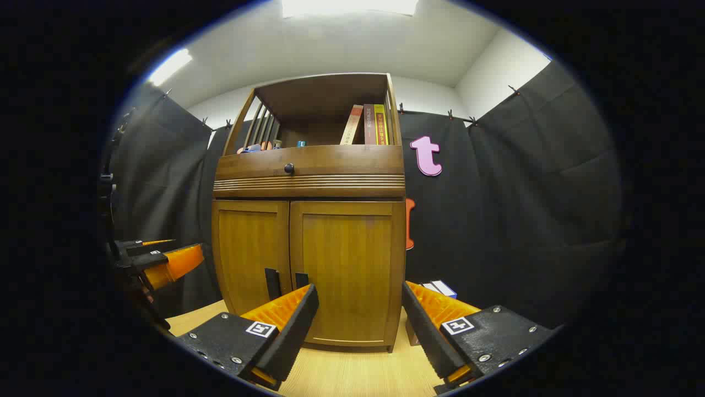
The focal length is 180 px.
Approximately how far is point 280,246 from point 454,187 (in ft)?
3.10

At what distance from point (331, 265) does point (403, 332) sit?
1.545ft

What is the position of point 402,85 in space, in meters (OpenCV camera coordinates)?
(0.588, -1.598, 1.605)

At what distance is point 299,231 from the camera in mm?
418

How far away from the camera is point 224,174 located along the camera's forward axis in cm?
43.7

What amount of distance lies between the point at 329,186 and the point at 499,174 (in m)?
1.03

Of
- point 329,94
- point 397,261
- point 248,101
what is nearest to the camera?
point 397,261

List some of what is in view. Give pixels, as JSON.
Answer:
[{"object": "light wooden floor", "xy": [352, 374]}]

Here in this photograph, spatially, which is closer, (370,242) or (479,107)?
(370,242)

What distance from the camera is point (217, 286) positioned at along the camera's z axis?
84.7cm

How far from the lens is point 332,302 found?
396 millimetres

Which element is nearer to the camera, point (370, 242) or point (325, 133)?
point (370, 242)

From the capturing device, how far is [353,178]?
427 millimetres

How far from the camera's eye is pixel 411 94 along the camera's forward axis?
1.58 m

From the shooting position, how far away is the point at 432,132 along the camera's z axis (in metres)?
0.98

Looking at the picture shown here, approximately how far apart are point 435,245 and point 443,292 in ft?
1.45

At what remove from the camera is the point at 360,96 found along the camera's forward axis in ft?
2.19

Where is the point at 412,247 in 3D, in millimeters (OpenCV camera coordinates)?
(311, 266, 865)
